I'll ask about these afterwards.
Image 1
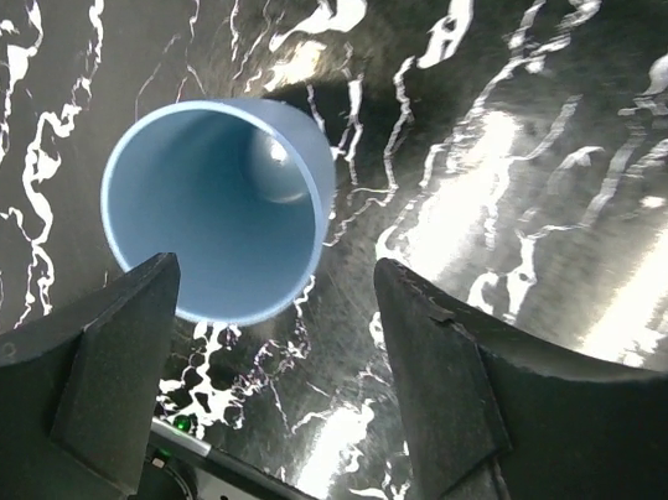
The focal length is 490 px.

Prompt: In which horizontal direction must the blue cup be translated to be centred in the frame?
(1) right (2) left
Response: 1

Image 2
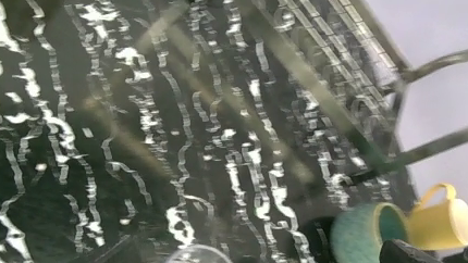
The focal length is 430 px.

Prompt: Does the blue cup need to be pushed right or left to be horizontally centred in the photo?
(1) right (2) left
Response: 2

